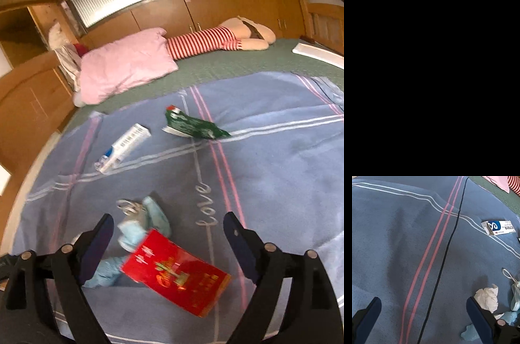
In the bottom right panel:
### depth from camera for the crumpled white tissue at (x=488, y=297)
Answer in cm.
around 16.8 centimetres

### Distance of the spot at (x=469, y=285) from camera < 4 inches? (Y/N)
N

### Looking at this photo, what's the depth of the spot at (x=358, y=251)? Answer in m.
around 0.159 metres

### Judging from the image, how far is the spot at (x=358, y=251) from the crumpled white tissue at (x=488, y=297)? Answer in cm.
around 22.0 centimetres

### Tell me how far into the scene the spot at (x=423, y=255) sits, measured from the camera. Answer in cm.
around 19.5 centimetres

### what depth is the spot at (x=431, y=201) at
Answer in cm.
around 24.9 centimetres

